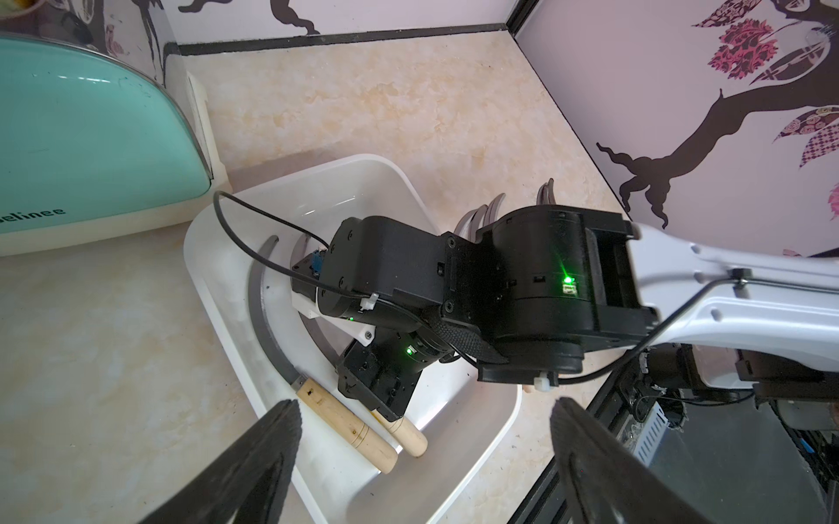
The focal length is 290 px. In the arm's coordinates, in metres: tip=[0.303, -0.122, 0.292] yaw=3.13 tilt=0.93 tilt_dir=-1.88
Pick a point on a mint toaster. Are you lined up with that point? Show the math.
Mint toaster: at (91, 149)
Going straight down, the gripper lands at: (332, 393)
Error right in the image ≈ -0.200 m
Error up in the image ≈ 0.155 m
Image right, in the arm's axes = (cos(yaw), sin(yaw)) = (cos(3.13), sin(3.13)) = (-1.000, 0.012)
Image up, in the arm's axes = (-sin(yaw), cos(yaw)) = (-0.012, -1.000)
Move = error right · image right + error up · image up = -0.200 · (-1.000, 0.012) + 0.155 · (-0.012, -1.000) = (0.198, -0.157) m
Goal = tip + move = (0.303, -0.122) + (0.198, -0.157) = (0.501, -0.279) m
Distance to move = √(0.198² + (-0.157)²) = 0.253 m
Lined up (within 0.02 m)? 0.253 ≥ 0.02, so no
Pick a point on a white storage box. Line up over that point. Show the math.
White storage box: at (363, 159)
Going straight down, the gripper lands at: (332, 393)
Error right in the image ≈ 0.001 m
Error up in the image ≈ 0.250 m
Image right, in the arm's axes = (cos(yaw), sin(yaw)) = (cos(3.13), sin(3.13)) = (-1.000, 0.012)
Image up, in the arm's axes = (-sin(yaw), cos(yaw)) = (-0.012, -1.000)
Move = error right · image right + error up · image up = 0.001 · (-1.000, 0.012) + 0.250 · (-0.012, -1.000) = (-0.004, -0.250) m
Goal = tip + move = (0.303, -0.122) + (-0.004, -0.250) = (0.299, -0.372) m
Distance to move = √((-0.004)² + (-0.250)²) = 0.250 m
Lined up to begin with (within 0.02 m)? 0.250 ≥ 0.02, so no
